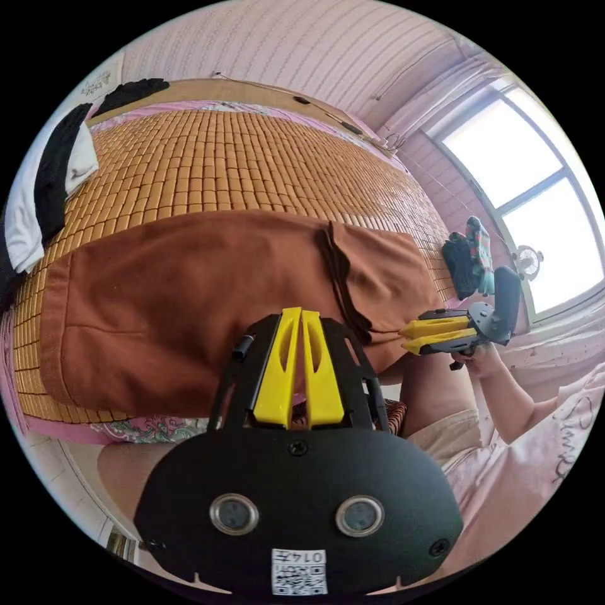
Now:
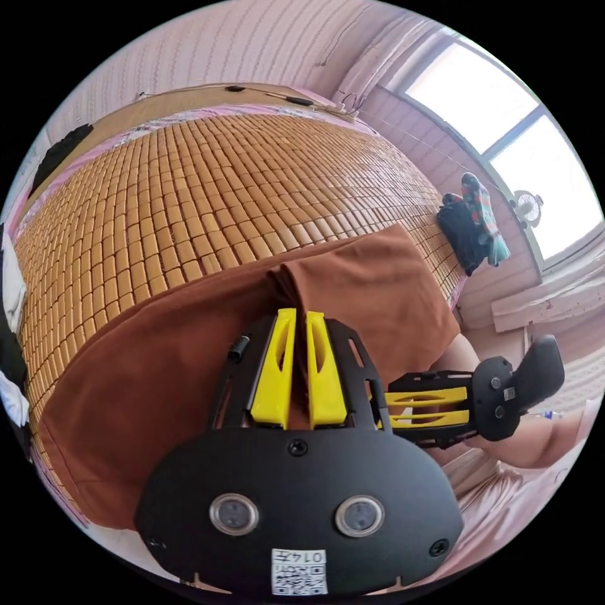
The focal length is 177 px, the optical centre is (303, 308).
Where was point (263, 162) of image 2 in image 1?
[326, 168]
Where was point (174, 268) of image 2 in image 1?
[266, 204]
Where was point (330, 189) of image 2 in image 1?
[367, 201]
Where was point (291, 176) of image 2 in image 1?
[343, 183]
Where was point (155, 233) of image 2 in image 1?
[251, 180]
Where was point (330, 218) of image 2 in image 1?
[365, 218]
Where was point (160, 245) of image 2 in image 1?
[255, 188]
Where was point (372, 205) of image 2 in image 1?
[394, 221]
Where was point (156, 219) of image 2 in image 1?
[252, 172]
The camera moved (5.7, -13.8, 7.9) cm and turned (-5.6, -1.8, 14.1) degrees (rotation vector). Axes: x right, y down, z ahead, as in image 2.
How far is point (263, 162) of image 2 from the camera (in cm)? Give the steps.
In image 1: (326, 168)
Lens distortion: too large to triangulate
Estimated depth ≈ 29.0 cm
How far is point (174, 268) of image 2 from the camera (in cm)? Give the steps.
In image 1: (266, 204)
Lens distortion: too large to triangulate
Estimated depth ≈ 18.3 cm
